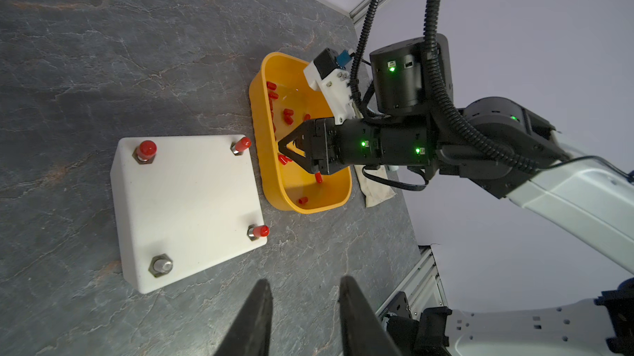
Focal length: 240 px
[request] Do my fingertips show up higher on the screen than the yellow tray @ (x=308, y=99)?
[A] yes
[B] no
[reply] [B] no
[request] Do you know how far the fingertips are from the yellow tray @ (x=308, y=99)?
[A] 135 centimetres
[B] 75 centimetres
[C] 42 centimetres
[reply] [C] 42 centimetres
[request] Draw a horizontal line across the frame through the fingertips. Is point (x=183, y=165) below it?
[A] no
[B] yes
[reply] [A] no
